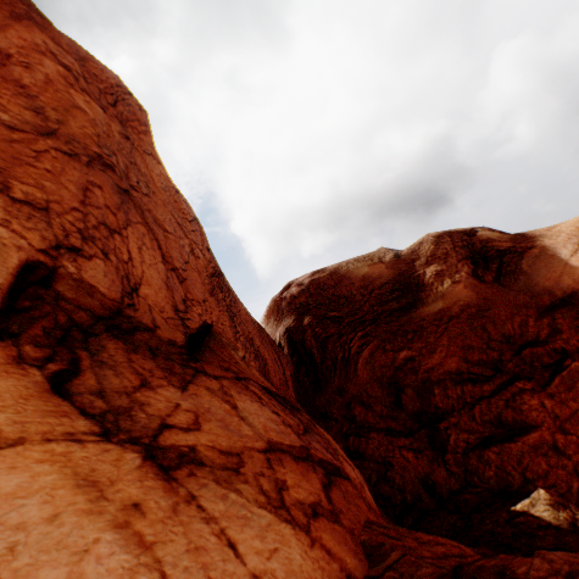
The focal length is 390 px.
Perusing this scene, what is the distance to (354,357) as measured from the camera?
578 inches

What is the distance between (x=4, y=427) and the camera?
10.3 ft

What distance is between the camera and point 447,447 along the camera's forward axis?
483 inches

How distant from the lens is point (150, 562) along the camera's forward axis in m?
2.69

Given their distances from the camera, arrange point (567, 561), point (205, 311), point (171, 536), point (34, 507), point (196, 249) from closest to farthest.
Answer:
1. point (567, 561)
2. point (34, 507)
3. point (171, 536)
4. point (205, 311)
5. point (196, 249)

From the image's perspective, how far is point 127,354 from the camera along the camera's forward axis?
524 cm

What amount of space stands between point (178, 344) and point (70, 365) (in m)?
2.38

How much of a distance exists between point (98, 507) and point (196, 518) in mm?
816

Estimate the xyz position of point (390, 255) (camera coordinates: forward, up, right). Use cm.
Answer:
(1738, 139, 437)

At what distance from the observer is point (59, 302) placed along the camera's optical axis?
5008mm

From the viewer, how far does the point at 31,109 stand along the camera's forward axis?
23.2 ft

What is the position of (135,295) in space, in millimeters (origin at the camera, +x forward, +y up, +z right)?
(6656, -134, -2665)

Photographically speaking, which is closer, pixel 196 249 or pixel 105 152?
pixel 105 152

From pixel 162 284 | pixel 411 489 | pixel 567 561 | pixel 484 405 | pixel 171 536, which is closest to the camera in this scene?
pixel 567 561

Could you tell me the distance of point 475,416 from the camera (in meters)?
12.1

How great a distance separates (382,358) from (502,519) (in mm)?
5957

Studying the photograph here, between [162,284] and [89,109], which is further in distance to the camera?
[89,109]

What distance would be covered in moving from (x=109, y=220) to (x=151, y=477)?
4.97m

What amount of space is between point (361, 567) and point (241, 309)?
944 centimetres

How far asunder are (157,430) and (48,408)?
1081 millimetres

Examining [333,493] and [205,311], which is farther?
[205,311]

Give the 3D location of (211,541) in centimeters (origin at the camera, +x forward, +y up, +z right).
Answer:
(305, -211, -65)

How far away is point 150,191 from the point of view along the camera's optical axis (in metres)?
9.90
